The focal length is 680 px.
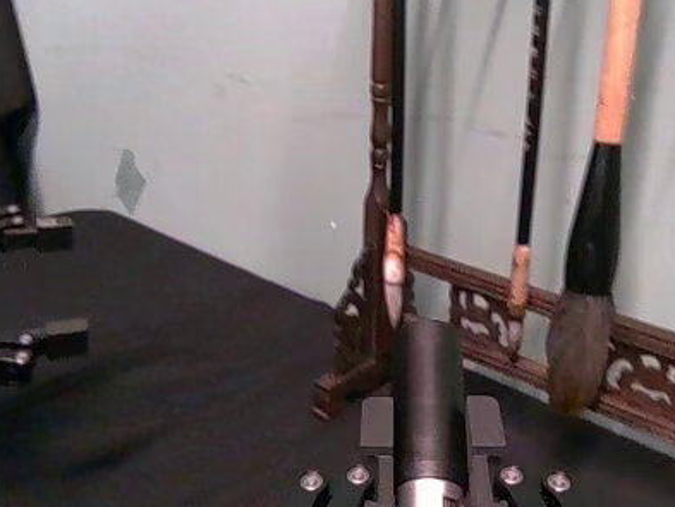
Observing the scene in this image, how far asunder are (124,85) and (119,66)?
0.021 m

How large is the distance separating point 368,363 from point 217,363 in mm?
119

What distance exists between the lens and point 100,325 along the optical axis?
0.567m

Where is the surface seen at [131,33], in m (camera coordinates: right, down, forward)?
(-0.213, -0.229, 0.708)

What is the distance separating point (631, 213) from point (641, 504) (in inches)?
6.18

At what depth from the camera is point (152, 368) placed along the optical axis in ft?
1.649

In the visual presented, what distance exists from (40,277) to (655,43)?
0.566 metres

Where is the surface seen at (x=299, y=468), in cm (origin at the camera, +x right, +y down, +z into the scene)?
(-2.1, 12.2, 39.9)

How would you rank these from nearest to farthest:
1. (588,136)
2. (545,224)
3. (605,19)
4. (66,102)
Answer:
(605,19) < (588,136) < (545,224) < (66,102)

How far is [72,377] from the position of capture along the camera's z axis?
494mm

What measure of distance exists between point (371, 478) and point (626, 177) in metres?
0.284

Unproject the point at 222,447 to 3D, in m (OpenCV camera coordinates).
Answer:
(-0.067, 0.115, 0.418)

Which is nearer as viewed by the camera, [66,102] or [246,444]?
[246,444]

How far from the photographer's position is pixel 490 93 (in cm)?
41.5

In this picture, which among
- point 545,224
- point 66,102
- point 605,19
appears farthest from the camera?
point 66,102

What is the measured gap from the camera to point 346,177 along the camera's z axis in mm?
536

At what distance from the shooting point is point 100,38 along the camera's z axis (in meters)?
0.755

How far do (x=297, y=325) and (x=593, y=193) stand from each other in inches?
12.15

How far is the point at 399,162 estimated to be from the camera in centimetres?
38.8

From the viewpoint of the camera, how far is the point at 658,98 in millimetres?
338

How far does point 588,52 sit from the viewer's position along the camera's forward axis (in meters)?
0.360

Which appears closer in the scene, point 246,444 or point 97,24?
point 246,444

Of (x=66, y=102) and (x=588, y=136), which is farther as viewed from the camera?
(x=66, y=102)
